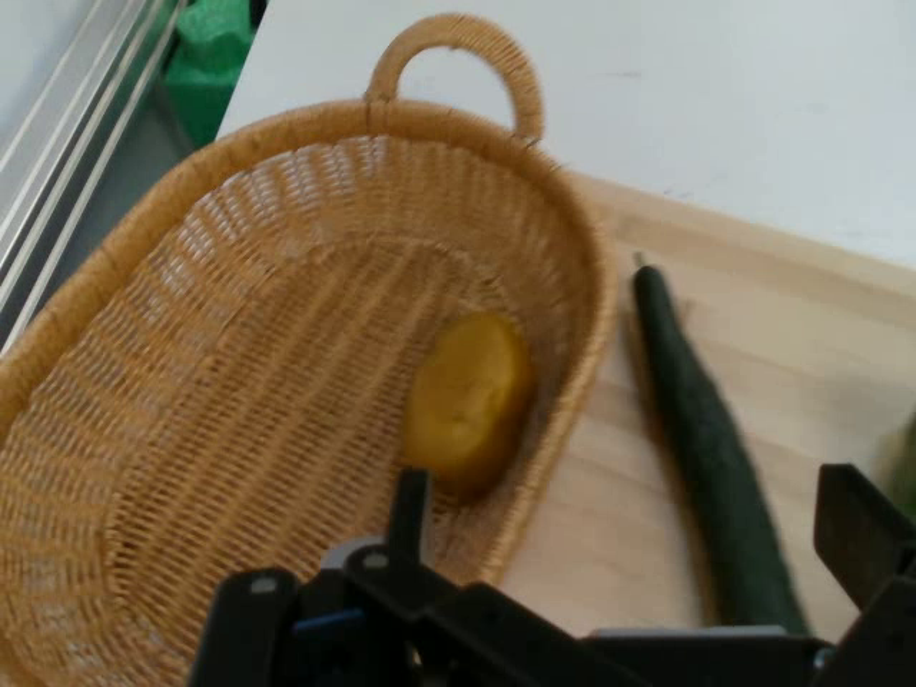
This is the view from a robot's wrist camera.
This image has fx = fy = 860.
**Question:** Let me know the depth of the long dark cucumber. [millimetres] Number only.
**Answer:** 365

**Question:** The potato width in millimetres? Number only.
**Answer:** 55

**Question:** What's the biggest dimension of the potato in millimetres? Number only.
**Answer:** 90

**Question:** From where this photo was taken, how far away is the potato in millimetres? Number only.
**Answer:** 397

